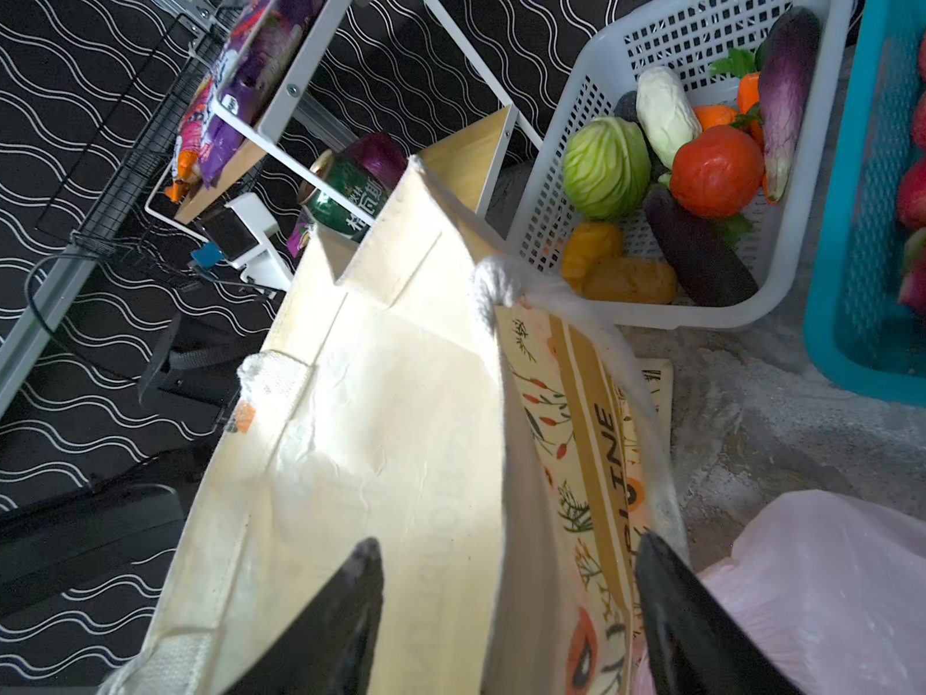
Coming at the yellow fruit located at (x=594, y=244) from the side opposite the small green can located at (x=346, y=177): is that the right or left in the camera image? Right.
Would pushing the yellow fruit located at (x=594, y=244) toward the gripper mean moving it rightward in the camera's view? No.
